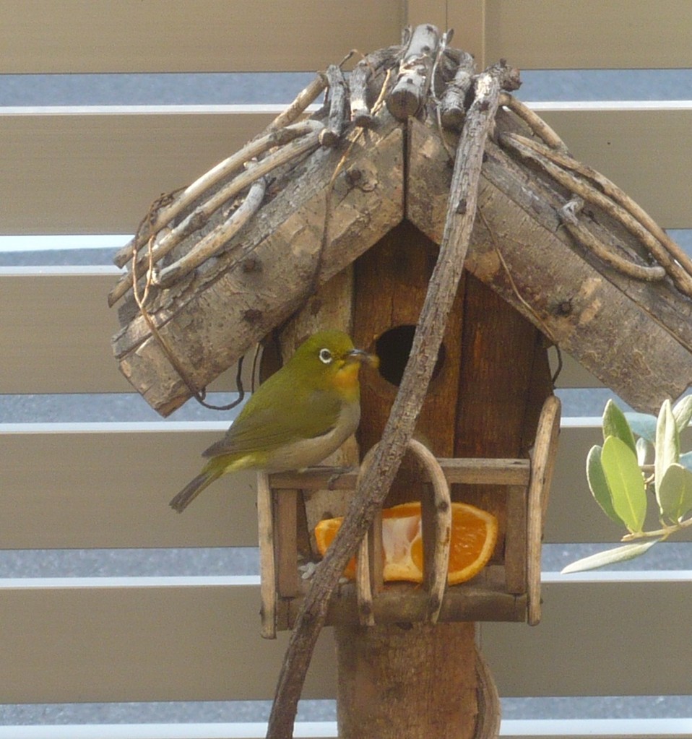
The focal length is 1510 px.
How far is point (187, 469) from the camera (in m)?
0.948
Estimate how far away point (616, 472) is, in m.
0.505
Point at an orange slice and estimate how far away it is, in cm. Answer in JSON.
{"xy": [411, 542], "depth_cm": 72.5}
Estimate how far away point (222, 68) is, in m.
0.920
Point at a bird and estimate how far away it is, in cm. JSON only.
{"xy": [290, 415], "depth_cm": 73.3}
